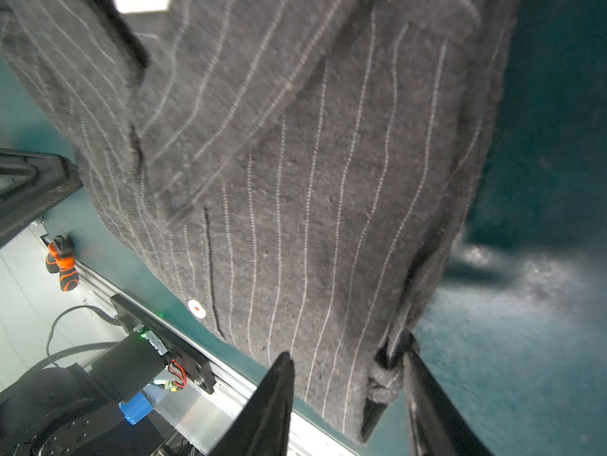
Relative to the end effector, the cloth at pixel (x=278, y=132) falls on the left.
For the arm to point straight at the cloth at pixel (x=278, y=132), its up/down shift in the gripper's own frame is 0.074 metres up.
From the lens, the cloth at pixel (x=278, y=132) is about 0.084 metres away.
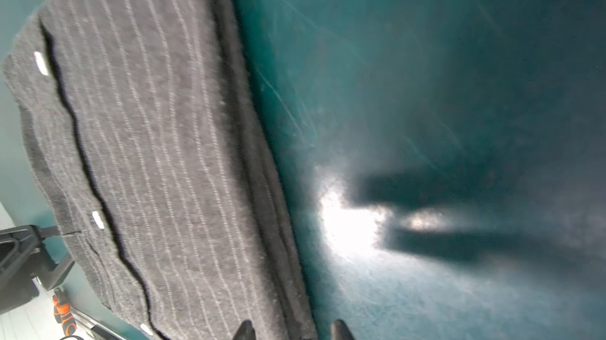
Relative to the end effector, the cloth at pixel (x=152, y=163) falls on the left.
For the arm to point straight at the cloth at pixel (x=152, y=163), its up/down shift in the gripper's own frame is 0.041 metres up.
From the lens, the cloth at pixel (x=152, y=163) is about 0.127 metres away.
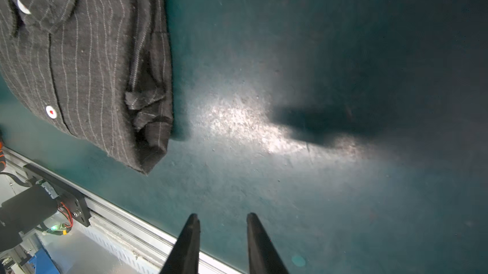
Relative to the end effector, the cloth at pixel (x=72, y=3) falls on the left.
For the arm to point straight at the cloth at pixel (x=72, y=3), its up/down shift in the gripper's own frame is 0.092 metres up.
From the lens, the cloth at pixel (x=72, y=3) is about 0.126 metres away.
